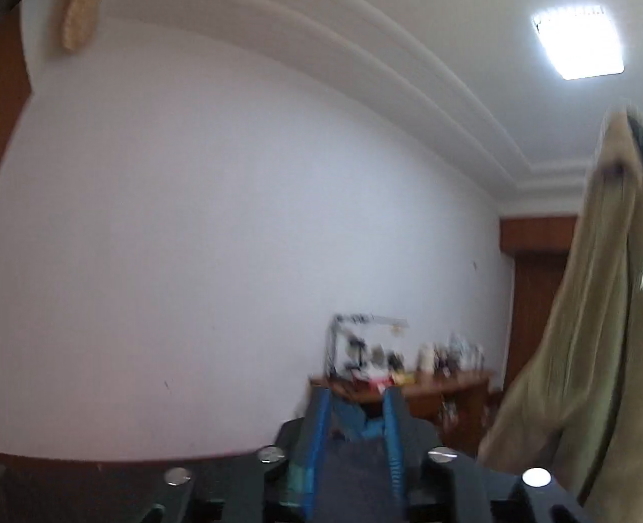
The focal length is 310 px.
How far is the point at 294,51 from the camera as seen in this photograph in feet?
5.91

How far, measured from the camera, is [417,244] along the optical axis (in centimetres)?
267.4

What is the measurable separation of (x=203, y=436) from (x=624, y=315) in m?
2.02

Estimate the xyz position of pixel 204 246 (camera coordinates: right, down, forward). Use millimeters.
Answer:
(-677, -102, 1707)

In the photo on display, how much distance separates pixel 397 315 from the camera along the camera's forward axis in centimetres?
251.4

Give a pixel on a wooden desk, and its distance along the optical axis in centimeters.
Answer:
(434, 388), 199.8 centimeters

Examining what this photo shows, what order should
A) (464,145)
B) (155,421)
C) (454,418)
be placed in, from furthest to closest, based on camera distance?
(464,145) > (454,418) > (155,421)

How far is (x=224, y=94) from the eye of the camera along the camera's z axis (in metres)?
1.77

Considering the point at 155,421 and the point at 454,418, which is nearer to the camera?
the point at 155,421

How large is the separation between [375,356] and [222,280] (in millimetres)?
1327

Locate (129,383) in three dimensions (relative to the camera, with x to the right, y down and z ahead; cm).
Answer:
(-110.3, 62.2, 139.9)

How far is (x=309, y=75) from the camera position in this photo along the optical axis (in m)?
2.06

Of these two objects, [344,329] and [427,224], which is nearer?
[344,329]

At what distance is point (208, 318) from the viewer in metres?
1.70

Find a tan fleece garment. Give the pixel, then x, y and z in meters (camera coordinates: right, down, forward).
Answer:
(600, 322), at (0.150, 0.026, 0.114)

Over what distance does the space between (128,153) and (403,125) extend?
217.1 centimetres

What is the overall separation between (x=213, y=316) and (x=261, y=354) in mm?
394

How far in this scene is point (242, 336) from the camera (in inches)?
70.91

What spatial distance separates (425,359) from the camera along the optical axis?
257.6 centimetres
